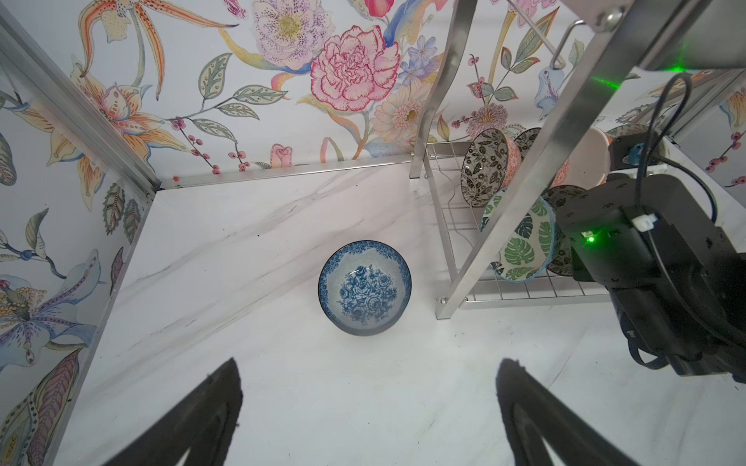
How long is a straight line from the fingertips to the blue-and-white bowl @ (365, 289)?
[1] 42.5 cm [2] 27.8 cm [3] 65.0 cm [4] 18.2 cm
Answer:
2
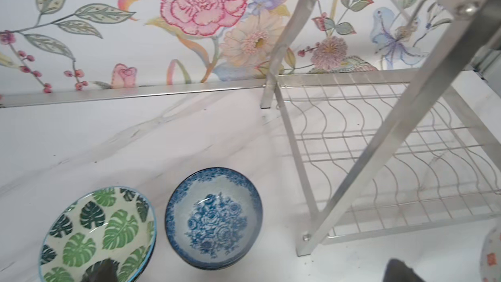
How long is a straight line from the fingertips to the blue floral bowl @ (213, 217)?
[1] 16.4 cm [2] 9.3 cm [3] 50.7 cm [4] 28.8 cm
Answer:
4
